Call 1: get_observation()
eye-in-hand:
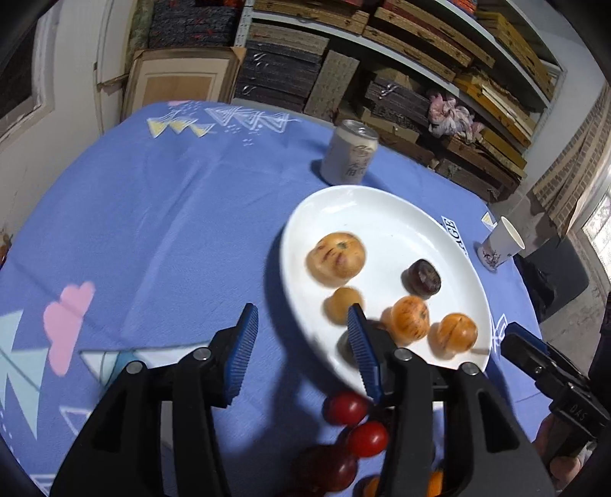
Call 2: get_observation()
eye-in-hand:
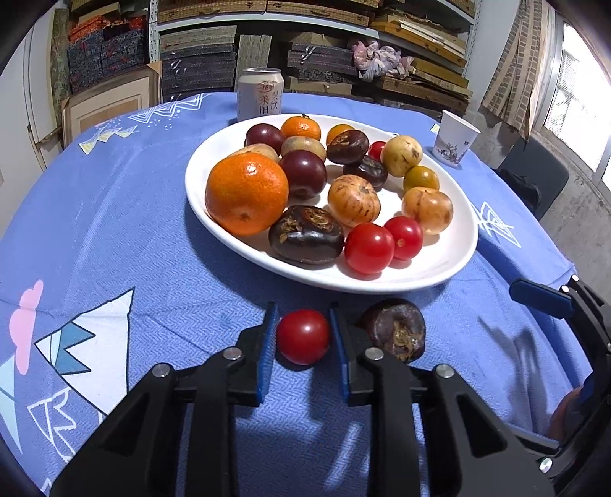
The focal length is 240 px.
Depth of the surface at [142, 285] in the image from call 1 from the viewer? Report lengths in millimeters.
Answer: Around 160 mm.
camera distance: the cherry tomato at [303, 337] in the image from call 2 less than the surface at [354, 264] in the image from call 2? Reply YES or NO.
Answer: YES.
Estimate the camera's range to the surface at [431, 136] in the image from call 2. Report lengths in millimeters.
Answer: Roughly 409 mm.
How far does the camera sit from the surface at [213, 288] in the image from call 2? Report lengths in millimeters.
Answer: Around 136 mm.
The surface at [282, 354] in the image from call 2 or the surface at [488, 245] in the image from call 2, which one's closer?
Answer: The surface at [282, 354] in the image from call 2 is closer.
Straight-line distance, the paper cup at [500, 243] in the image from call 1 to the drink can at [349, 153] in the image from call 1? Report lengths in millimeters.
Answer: Just about 300 mm.
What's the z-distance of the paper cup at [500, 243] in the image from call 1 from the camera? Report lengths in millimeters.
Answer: Close to 294 mm.
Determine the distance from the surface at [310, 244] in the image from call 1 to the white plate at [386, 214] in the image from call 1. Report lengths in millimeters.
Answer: About 130 mm.
